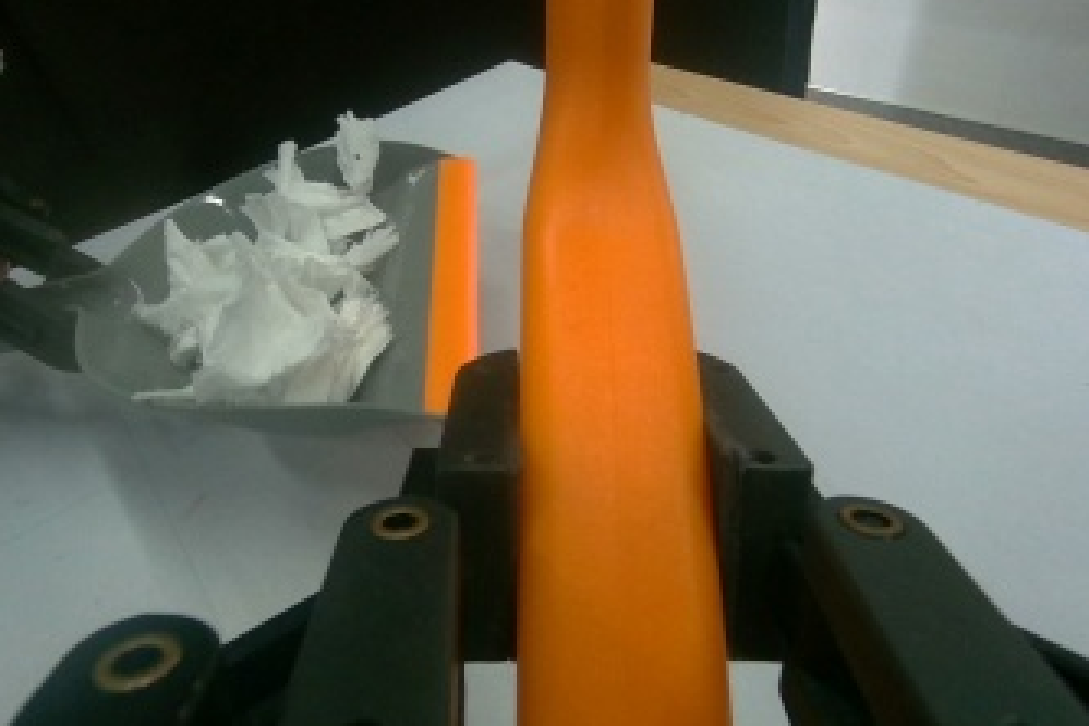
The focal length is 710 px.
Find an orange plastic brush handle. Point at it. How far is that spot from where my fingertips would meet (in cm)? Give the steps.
Where the fingertips would meet: at (584, 410), depth ≈ 11.2 cm
Orange plastic brush handle: at (619, 639), depth ≈ 7.3 cm
Ahead = object depth − fingertip depth = 7.3 − 11.2 = -3.9 cm
Right of the fingertips ≈ 0.1 cm
Down from the fingertips ≈ 2.1 cm
Total distance = √(ahead² + right² + down²) = √((-3.9)² + 0.1² + 2.1²) = 4.4 cm
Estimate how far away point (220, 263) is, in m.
0.29
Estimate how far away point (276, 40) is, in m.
1.01
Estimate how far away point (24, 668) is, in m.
0.24
